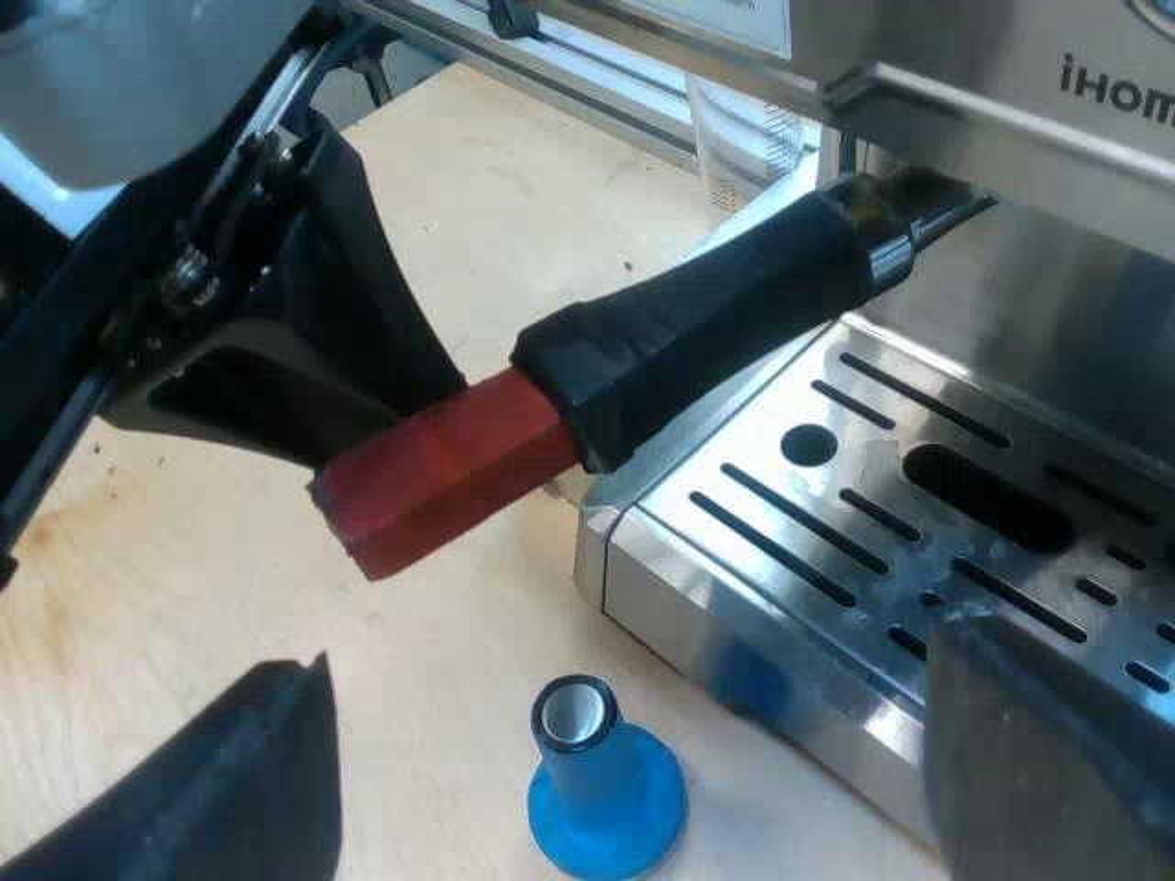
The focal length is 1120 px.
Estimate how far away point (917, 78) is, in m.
0.182
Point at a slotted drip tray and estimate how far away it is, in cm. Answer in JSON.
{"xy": [957, 531], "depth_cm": 34.5}
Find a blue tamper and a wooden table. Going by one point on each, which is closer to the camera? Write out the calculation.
Blue tamper: pixel (597, 779), depth: about 31.9 cm
Wooden table: pixel (219, 590), depth: about 45.0 cm
Compare the depths: 31.9 < 45.0
Closer: blue tamper
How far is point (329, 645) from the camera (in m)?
0.424
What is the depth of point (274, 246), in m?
0.208
